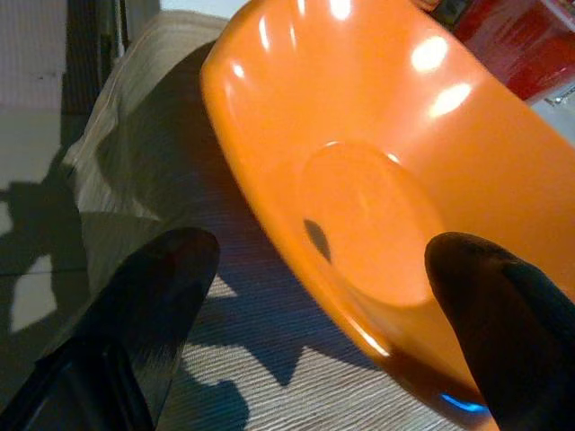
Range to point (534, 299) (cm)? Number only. 6.7
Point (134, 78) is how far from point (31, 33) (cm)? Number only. 107.2
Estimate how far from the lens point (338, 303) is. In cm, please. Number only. 8.1
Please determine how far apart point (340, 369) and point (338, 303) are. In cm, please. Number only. 6.8
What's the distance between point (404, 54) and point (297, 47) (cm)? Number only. 7.1
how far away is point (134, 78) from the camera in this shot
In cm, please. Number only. 18.5
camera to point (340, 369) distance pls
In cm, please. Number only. 13.7
